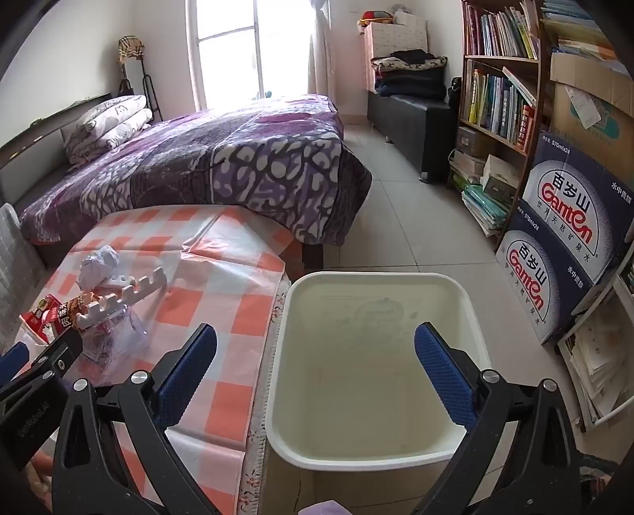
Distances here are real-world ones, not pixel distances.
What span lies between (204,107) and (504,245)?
2866 millimetres

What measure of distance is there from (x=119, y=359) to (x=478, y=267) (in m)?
0.889

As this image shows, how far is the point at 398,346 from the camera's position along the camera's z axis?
1.295 ft

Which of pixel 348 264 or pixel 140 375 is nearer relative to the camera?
pixel 140 375

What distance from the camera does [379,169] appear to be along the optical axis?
4.032ft

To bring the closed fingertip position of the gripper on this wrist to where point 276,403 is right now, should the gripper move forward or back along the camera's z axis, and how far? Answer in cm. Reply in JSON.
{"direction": "forward", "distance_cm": 6.1}

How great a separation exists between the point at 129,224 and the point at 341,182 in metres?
0.492

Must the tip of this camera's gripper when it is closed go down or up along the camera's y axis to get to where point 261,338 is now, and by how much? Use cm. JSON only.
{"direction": "down", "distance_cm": 4.7}

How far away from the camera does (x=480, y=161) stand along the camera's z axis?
0.774 m

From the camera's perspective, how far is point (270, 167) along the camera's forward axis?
1.544ft

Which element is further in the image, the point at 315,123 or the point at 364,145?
the point at 364,145

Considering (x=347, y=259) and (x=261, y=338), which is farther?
(x=347, y=259)

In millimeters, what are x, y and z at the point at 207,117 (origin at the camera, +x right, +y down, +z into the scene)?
(-592, -758, 1059)

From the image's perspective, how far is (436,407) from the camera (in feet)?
0.919

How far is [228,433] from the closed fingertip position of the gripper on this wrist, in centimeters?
14.6

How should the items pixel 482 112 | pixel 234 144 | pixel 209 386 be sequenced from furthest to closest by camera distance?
1. pixel 482 112
2. pixel 234 144
3. pixel 209 386

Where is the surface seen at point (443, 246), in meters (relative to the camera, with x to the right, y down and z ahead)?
(0.426, -0.041, 0.742)

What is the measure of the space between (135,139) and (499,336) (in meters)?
2.053

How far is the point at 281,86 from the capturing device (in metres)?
2.046

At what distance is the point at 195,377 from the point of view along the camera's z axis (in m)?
0.080

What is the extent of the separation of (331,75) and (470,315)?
7.727ft

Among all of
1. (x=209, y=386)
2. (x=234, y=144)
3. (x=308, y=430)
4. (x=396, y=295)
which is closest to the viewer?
(x=209, y=386)

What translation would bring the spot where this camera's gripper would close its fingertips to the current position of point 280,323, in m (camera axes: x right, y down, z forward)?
(-0.041, 0.033, 0.129)

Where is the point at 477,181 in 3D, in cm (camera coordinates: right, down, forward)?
(64.4, -31.1, 79.5)

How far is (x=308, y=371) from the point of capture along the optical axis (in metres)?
0.404

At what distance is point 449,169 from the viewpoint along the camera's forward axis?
1.005m

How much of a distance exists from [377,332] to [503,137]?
0.843 metres
